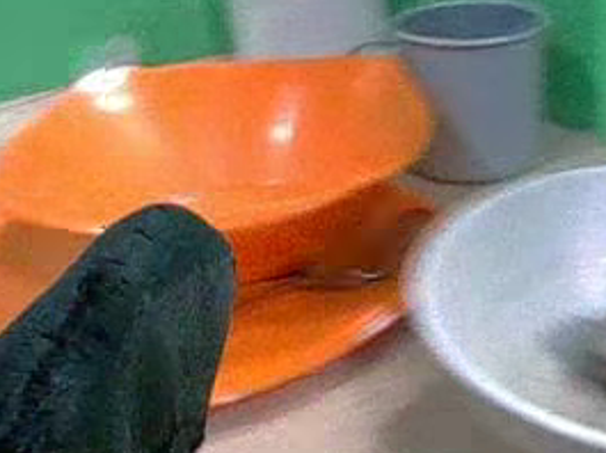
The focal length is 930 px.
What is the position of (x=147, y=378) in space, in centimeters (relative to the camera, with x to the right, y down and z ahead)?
(-1.2, 1.2, 8.0)

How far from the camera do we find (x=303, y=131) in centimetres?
45.3

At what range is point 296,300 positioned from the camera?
0.38m

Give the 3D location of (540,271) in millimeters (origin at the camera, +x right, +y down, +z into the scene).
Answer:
(85, 16, 327)

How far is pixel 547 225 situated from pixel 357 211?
7.6 cm

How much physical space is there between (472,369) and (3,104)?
483 millimetres

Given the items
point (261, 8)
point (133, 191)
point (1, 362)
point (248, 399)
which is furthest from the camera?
point (261, 8)

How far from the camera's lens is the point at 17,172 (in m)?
0.41

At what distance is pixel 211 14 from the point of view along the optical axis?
67.8cm

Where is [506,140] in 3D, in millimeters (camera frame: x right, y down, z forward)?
(104, -44, 470)

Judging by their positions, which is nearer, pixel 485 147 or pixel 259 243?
pixel 259 243

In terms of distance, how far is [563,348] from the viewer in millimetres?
314

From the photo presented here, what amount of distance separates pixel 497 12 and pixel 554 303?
0.22m

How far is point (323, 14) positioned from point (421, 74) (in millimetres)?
167

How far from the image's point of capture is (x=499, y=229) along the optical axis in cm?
32.2

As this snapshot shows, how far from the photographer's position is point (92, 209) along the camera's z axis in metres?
0.43

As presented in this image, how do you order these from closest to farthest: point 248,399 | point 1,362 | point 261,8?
point 1,362 → point 248,399 → point 261,8

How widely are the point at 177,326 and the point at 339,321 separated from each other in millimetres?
264

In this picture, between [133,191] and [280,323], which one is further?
[133,191]

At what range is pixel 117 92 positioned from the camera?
475 mm

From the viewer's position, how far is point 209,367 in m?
0.10

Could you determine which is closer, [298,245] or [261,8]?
[298,245]

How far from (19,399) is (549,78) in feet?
1.58
